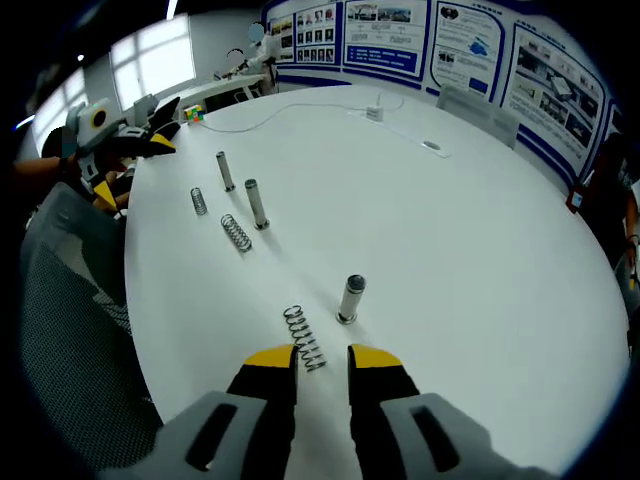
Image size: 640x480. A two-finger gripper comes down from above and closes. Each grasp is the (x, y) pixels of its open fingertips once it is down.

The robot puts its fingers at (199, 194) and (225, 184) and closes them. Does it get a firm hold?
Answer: No

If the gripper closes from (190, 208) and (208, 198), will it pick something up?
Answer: Yes

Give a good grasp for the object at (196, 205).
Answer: [[187, 208], [211, 196]]

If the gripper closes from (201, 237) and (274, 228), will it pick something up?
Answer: No

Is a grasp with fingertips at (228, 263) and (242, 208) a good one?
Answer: No

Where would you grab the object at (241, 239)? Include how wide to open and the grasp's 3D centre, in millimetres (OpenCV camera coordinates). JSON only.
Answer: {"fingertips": [[220, 217], [256, 250]], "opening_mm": 74, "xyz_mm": [-94, -15, 211]}

